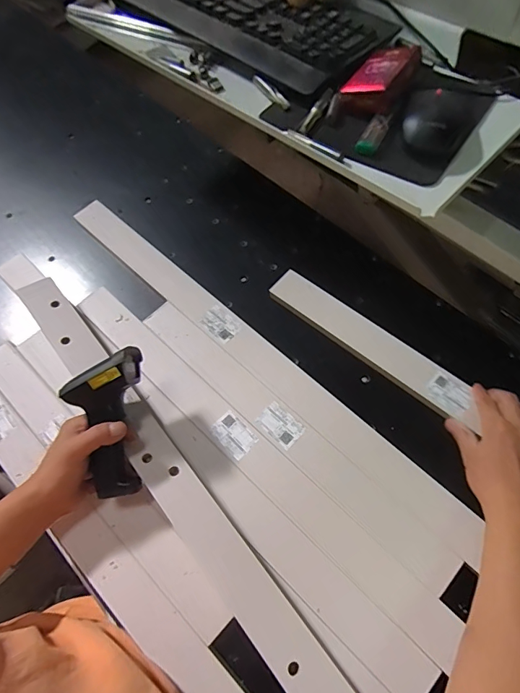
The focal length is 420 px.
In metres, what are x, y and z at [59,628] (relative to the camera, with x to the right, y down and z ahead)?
(-0.216, 0.308, 0.457)

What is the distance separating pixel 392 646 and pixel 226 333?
0.433m

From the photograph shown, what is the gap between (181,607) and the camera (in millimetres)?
454

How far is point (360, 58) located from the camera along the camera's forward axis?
0.478m

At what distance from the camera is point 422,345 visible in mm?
582

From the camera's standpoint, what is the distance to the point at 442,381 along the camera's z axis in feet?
1.748

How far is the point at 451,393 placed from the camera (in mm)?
526

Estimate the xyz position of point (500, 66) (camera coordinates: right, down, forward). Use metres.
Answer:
(0.286, -0.328, 0.489)

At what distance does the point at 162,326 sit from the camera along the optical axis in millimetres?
634

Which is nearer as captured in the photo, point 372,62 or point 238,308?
point 372,62

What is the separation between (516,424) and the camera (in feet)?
1.463

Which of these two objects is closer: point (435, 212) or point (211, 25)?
point (435, 212)

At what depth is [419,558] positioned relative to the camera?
17.68 inches

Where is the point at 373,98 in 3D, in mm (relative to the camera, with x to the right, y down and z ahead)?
(121, -256, 441)

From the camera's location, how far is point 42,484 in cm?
46.0

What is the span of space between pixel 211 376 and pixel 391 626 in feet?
1.217

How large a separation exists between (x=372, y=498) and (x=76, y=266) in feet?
2.053

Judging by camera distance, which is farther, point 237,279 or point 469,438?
point 237,279

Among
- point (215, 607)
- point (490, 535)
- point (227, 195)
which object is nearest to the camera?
point (490, 535)

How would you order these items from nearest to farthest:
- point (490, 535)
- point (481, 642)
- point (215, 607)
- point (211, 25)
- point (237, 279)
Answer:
point (481, 642) < point (490, 535) < point (215, 607) < point (211, 25) < point (237, 279)

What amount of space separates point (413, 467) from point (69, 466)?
0.394 metres

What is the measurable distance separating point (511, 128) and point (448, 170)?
8.2cm

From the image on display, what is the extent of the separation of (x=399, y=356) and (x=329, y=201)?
1.018 meters
